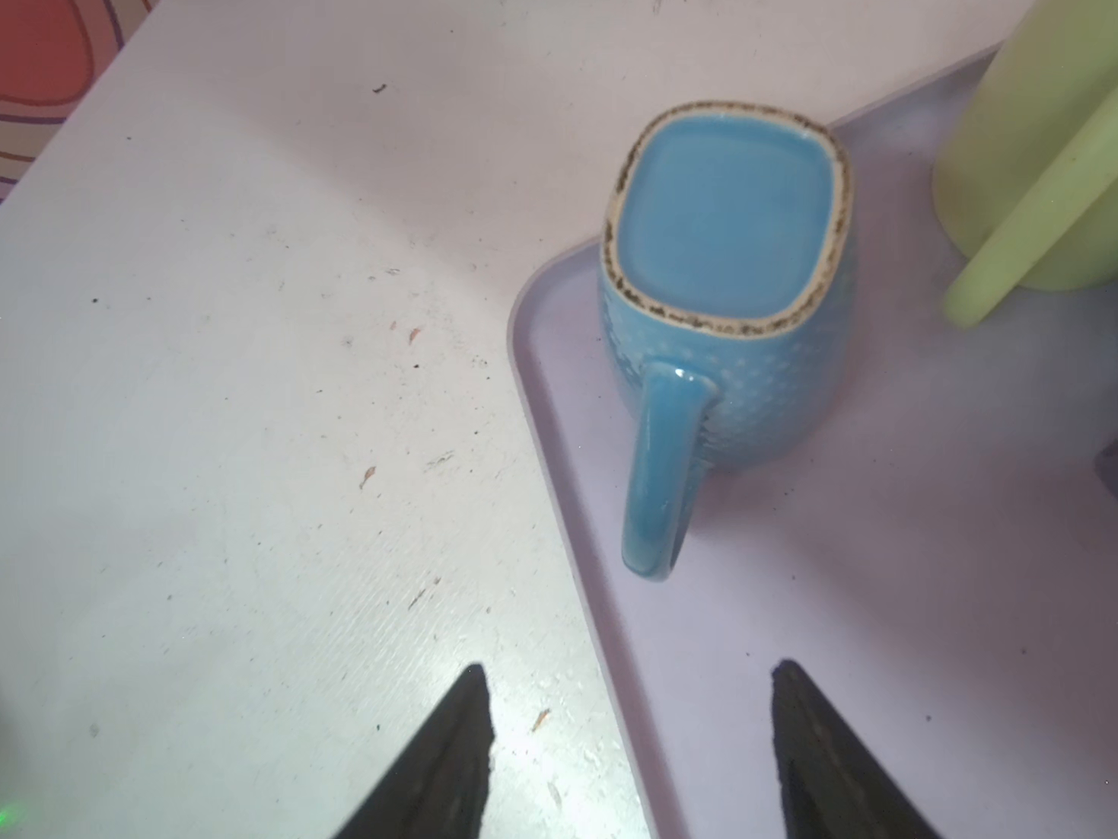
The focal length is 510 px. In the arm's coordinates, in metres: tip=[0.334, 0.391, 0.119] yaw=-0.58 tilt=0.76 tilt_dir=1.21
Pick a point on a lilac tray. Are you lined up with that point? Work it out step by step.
Lilac tray: pixel (948, 656)
Going straight down, the gripper lands at: (671, 618)
Error right in the image ~ 0.093 m
Error up in the image ~ -0.010 m
Image right, in the arm's axes = (cos(yaw), sin(yaw)) = (cos(-0.58), sin(-0.58)) = (0.836, -0.548)
Image up, in the arm's axes = (-sin(yaw), cos(yaw)) = (0.548, 0.836)
Move = error right * image right + error up * image up = 0.093 * (0.836, -0.548) + (-0.010) * (0.548, 0.836) = (0.072, -0.059) m
Target = tip + move = (0.334, 0.391) + (0.072, -0.059) = (0.406, 0.332) m
Length of the move = sqrt(0.072**2 + (-0.059)**2) = 0.093 m
Lined up (within 0.02 m)? 0.093 >= 0.02, so no
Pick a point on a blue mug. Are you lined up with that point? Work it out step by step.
Blue mug: pixel (725, 260)
Going straight down, the gripper lands at: (671, 618)
Error right in the image ~ 0.025 m
Error up in the image ~ 0.077 m
Image right, in the arm's axes = (cos(yaw), sin(yaw)) = (cos(-0.58), sin(-0.58)) = (0.836, -0.548)
Image up, in the arm's axes = (-sin(yaw), cos(yaw)) = (0.548, 0.836)
Move = error right * image right + error up * image up = 0.025 * (0.836, -0.548) + 0.077 * (0.548, 0.836) = (0.063, 0.051) m
Target = tip + move = (0.334, 0.391) + (0.063, 0.051) = (0.397, 0.442) m
Length of the move = sqrt(0.063**2 + 0.051**2) = 0.081 m
Lined up (within 0.02 m)? 0.081 >= 0.02, so no
